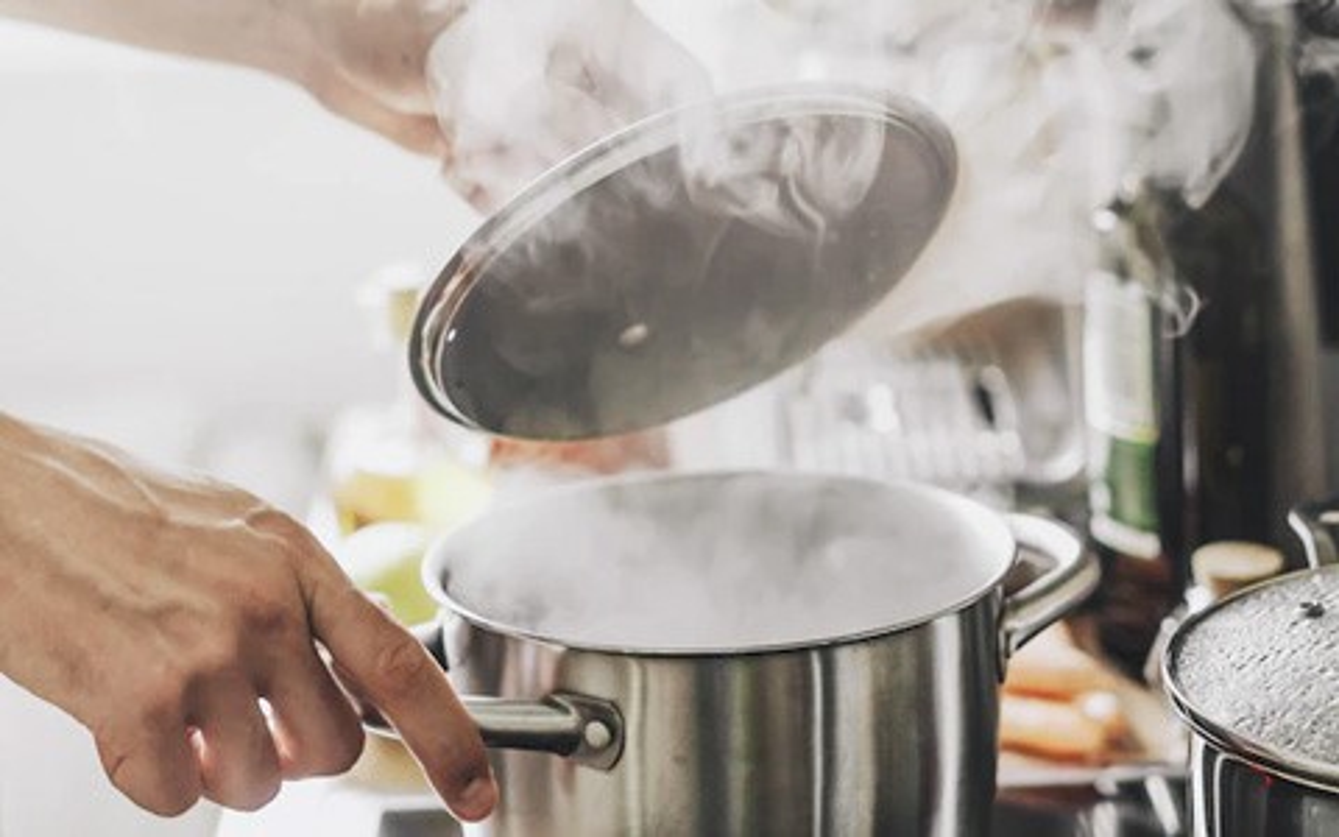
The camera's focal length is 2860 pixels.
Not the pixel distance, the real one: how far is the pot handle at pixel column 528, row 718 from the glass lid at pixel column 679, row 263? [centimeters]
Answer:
21.9 cm.
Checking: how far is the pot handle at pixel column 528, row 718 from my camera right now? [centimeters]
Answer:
90.0 cm.
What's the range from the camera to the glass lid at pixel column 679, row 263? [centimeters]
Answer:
105.2 cm.
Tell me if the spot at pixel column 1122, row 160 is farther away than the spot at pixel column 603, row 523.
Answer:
Yes.
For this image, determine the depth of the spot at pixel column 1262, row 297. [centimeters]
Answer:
119.3 cm.
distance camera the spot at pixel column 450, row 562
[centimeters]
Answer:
99.5 cm.
